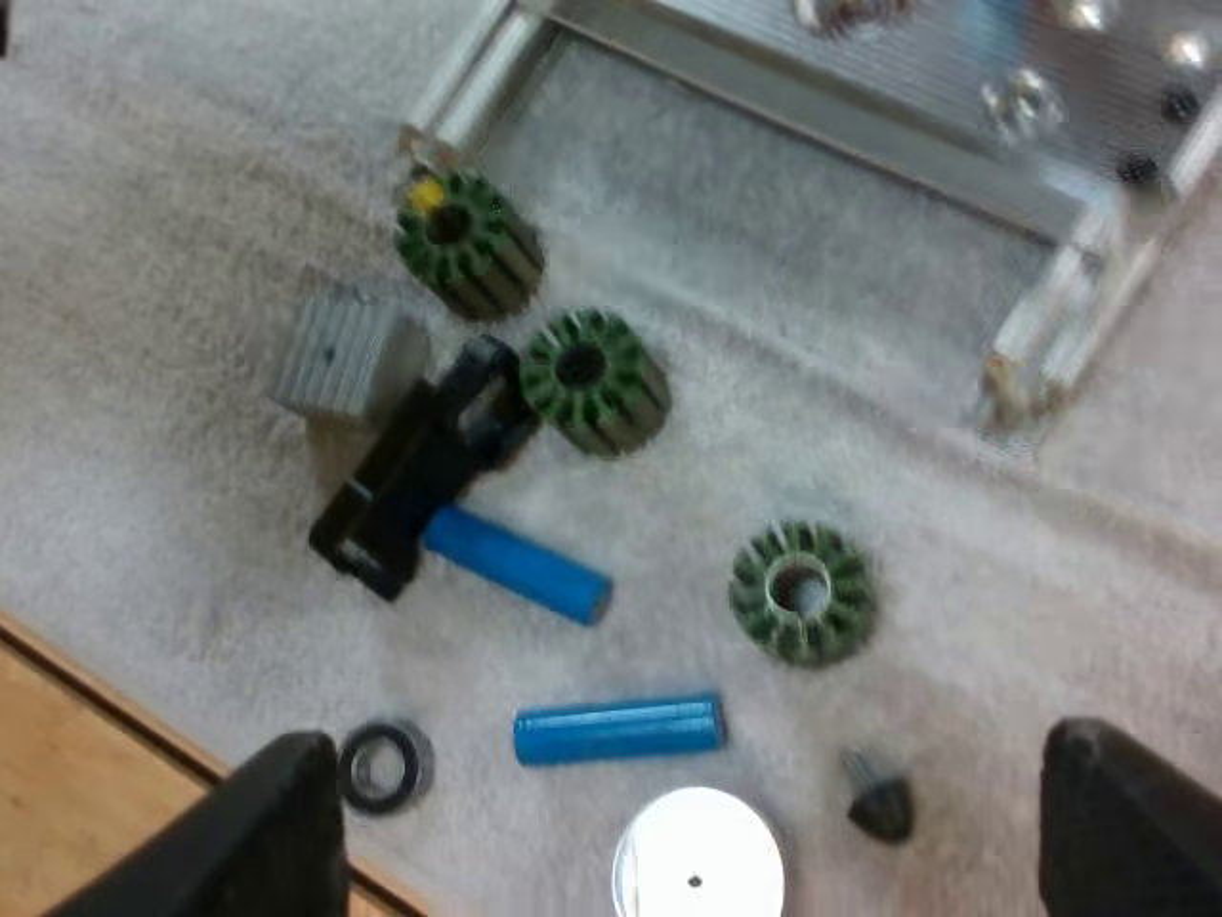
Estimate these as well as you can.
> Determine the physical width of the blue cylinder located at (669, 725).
0.6 inches
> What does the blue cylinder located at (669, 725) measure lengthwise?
2.6 inches
